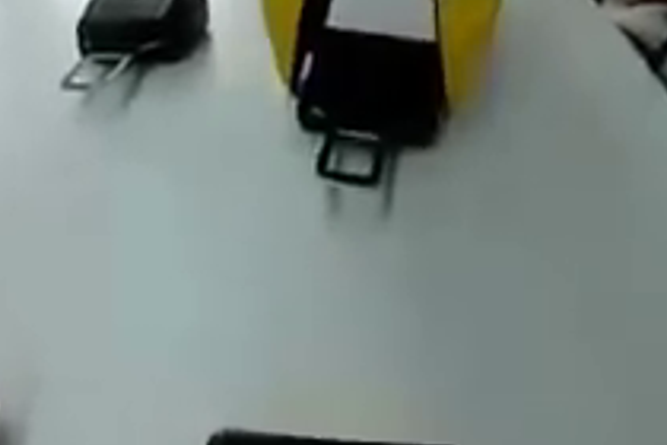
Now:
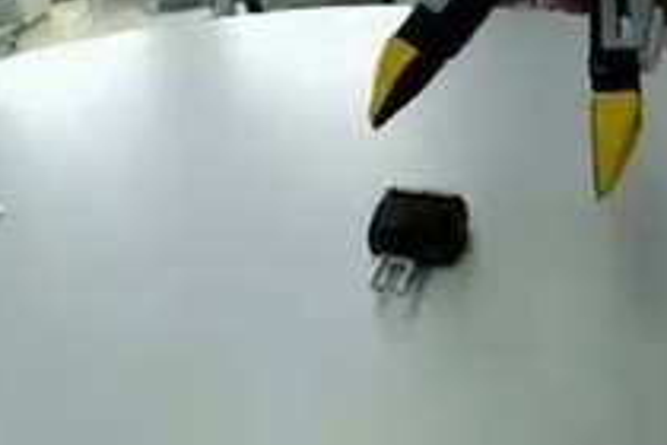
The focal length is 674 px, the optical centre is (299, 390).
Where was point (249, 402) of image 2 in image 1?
out of view
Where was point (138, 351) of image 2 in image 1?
out of view
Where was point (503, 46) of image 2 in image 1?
out of view
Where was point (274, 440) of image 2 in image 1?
out of view
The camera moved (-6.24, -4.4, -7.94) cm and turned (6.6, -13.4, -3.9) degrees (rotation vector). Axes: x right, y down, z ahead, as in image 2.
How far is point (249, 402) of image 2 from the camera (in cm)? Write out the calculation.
In image 1: out of view, so can't triangulate
Estimated depth: about 31.8 cm
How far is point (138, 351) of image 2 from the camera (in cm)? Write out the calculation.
In image 1: out of view, so can't triangulate
Estimated depth: about 35.2 cm
